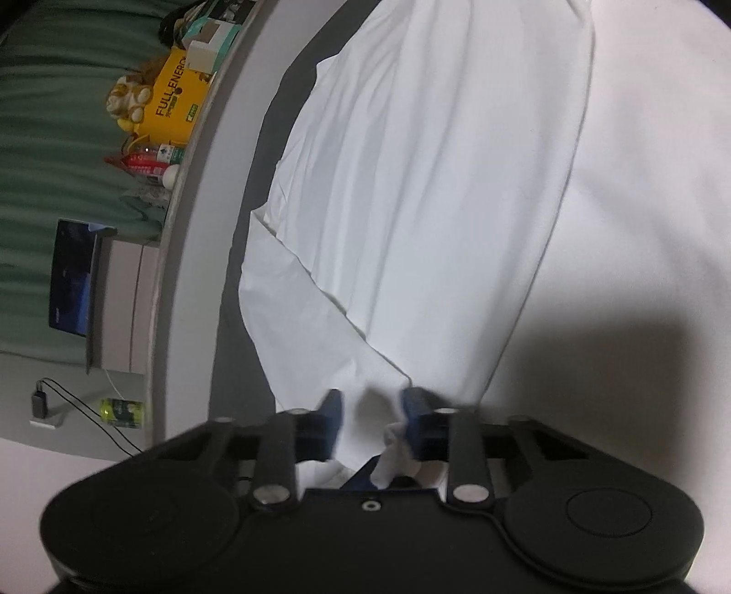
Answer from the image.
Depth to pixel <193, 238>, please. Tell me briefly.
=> About 637 mm.
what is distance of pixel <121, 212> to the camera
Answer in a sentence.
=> Pixel <121, 212> sits about 933 mm away.
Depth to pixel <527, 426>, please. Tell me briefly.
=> 84 mm or so.
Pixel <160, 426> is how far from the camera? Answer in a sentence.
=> That's 660 mm.
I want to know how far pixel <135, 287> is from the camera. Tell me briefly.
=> Estimated at 576 mm.
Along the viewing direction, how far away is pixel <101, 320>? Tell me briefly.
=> Approximately 549 mm.
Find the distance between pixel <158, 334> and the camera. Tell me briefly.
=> Maybe 621 mm.
